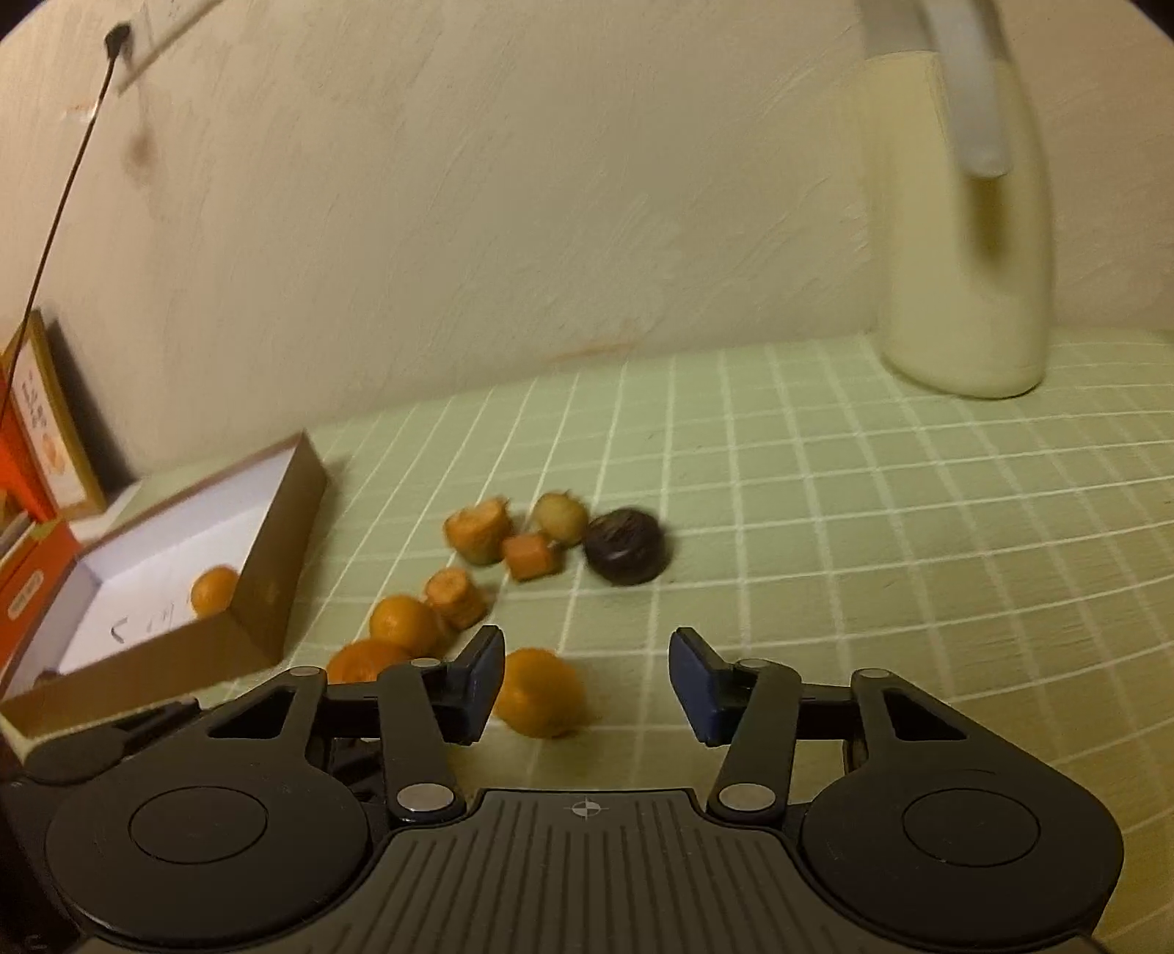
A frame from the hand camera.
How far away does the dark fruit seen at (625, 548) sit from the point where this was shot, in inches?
Around 9.4 in
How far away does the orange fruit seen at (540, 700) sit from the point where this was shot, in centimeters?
Around 18.1 cm
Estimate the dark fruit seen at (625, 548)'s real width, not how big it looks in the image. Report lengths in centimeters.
Around 3.6 cm
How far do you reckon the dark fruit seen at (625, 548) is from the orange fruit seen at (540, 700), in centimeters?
Around 8.1 cm
